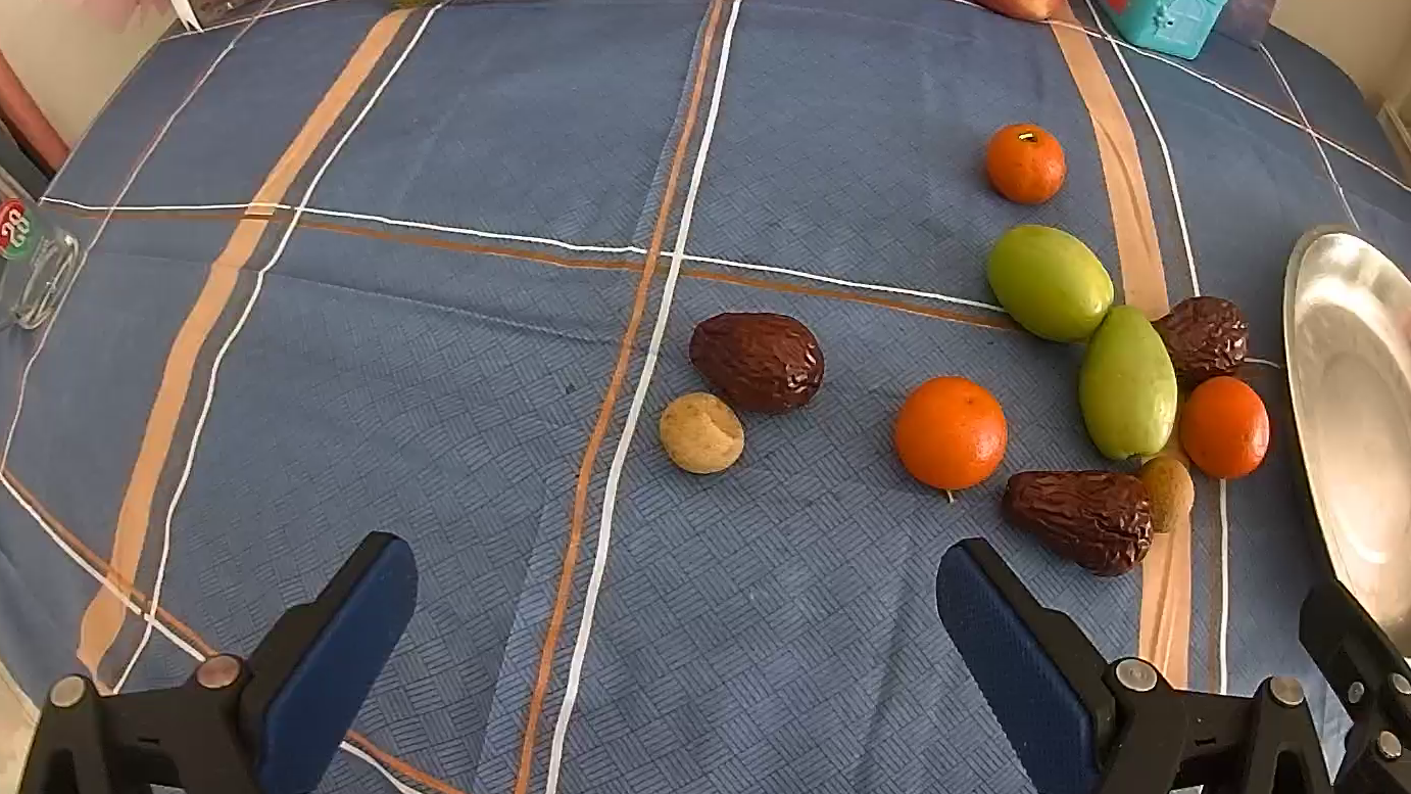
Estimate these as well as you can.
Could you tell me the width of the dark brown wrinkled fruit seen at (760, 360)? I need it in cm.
4.3 centimetres
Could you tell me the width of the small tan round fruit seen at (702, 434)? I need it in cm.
2.5 centimetres
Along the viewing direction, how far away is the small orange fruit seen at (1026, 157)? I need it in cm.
22.5 centimetres
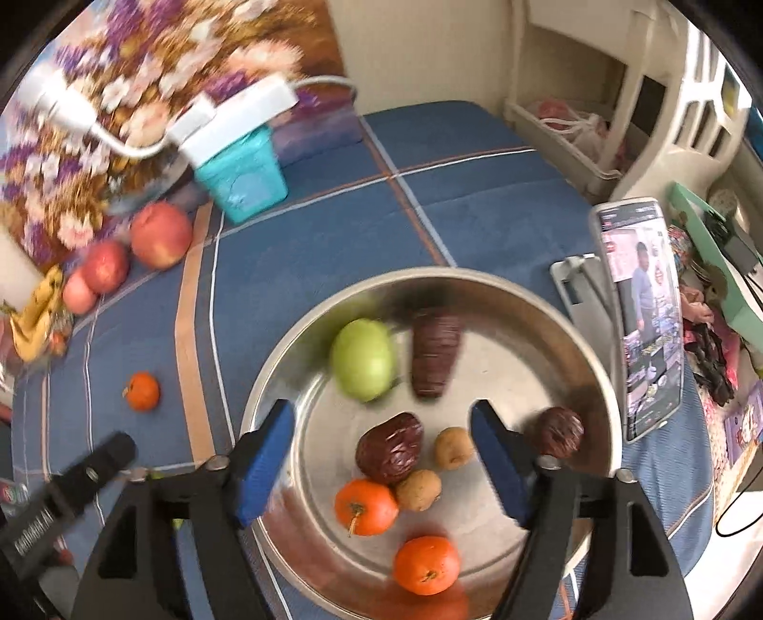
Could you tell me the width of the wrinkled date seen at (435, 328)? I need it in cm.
2.8 centimetres
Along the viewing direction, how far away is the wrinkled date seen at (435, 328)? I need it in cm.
17.8 centimetres
